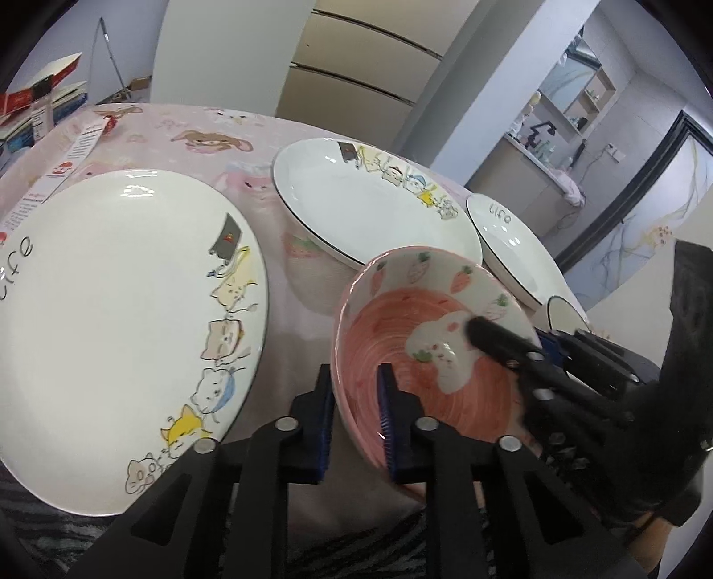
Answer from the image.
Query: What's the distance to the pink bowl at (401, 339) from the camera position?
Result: ~0.157 metres.
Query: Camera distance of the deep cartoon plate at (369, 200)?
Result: ~0.259 metres.
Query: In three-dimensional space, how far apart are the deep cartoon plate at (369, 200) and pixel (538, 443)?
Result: ~0.245 metres.
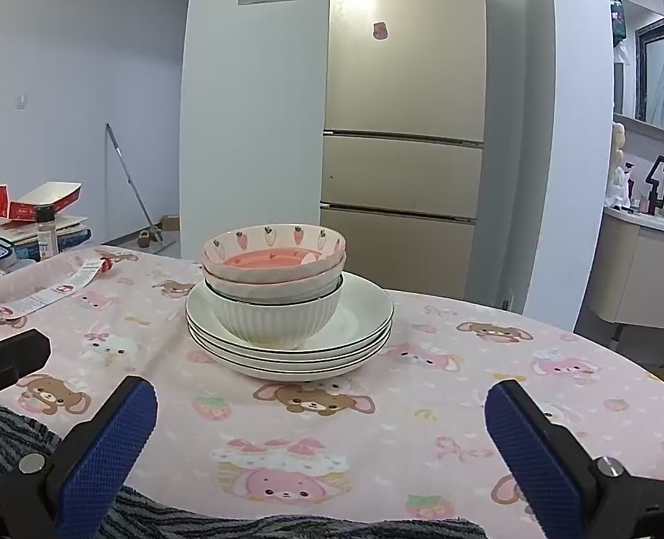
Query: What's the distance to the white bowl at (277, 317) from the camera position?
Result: ~0.287 metres.
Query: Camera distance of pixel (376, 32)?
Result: ~1.086 metres.
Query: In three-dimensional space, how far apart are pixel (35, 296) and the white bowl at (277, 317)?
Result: ~0.400 metres.
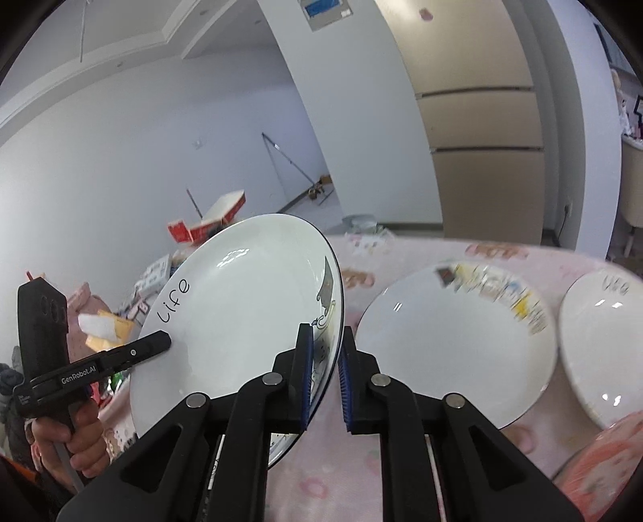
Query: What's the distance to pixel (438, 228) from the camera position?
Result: ~1.647 metres.
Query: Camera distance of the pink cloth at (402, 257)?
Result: ~0.361 metres.
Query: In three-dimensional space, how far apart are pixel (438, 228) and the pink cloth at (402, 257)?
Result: ~1.508 metres.
